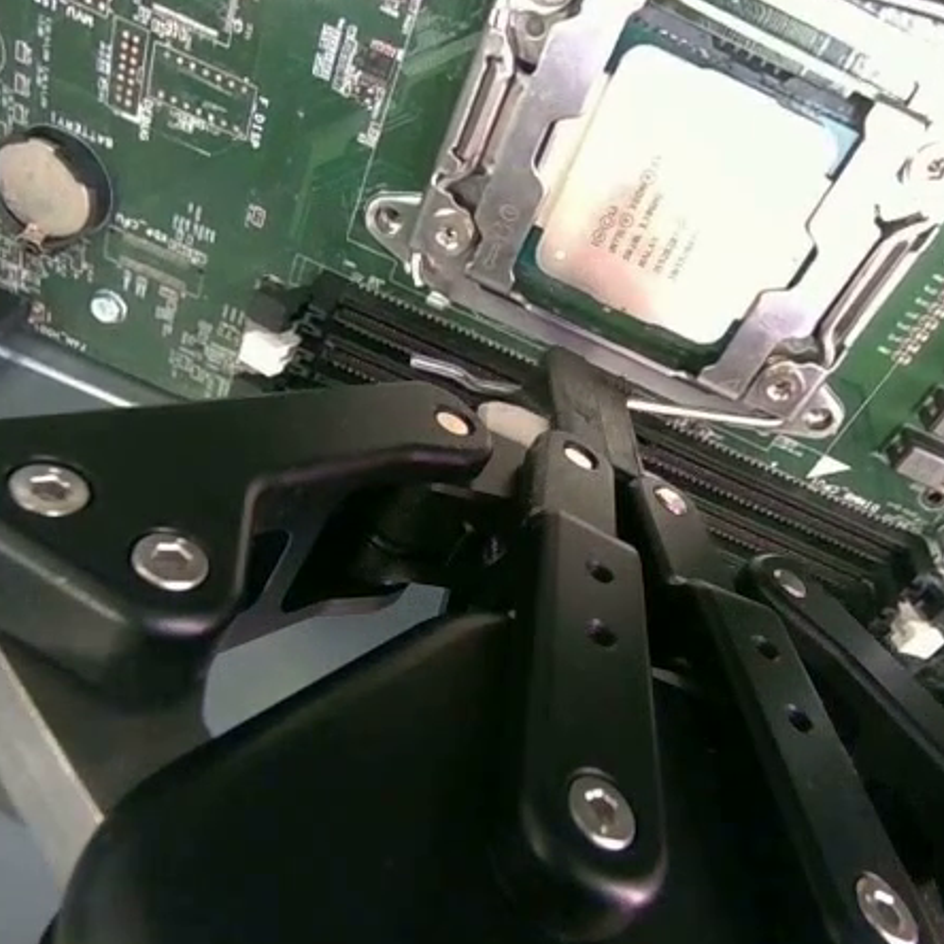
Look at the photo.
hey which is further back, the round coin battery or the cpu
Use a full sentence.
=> Of the round coin battery and the cpu, the more distant from the viewpoint is the round coin battery.
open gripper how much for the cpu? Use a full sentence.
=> A gripper closing on the cpu needs an opening of about 44 mm.
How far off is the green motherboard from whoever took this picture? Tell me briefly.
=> The depth of the green motherboard is 165 mm.
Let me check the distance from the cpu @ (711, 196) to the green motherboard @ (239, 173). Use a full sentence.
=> Measured in 3D, the distance from the cpu to the green motherboard is 91 mm.
